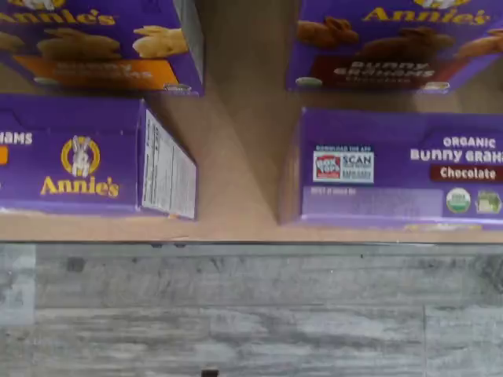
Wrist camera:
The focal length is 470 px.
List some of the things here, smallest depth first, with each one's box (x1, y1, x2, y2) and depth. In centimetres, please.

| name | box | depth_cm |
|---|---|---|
| purple cracker box | [280, 109, 503, 230] | 19.4 |
| purple cracker box | [0, 95, 196, 219] | 19.4 |
| purple cracker box | [0, 0, 204, 96] | 29.4 |
| purple cracker box | [287, 0, 503, 93] | 30.0 |

